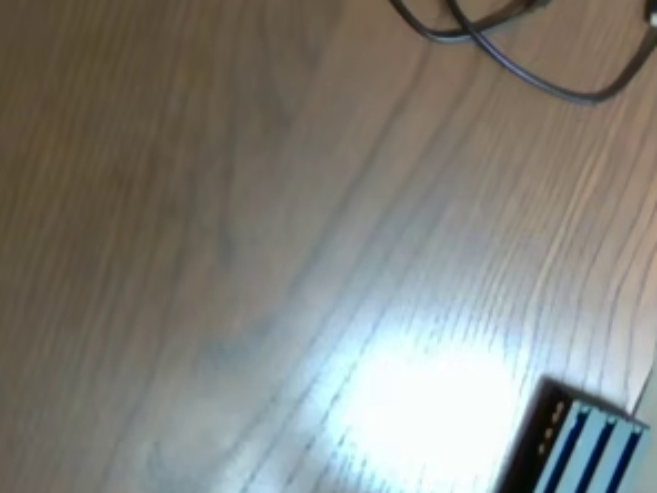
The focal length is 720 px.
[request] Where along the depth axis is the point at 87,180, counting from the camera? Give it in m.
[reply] 0.344 m
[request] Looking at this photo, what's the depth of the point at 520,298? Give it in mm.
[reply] 417 mm
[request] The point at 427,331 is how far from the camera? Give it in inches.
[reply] 15.9 in
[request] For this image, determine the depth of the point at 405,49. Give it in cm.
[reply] 37.5 cm
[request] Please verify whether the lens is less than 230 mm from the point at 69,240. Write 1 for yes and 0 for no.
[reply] 0
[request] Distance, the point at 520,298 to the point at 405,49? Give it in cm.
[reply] 15.6 cm
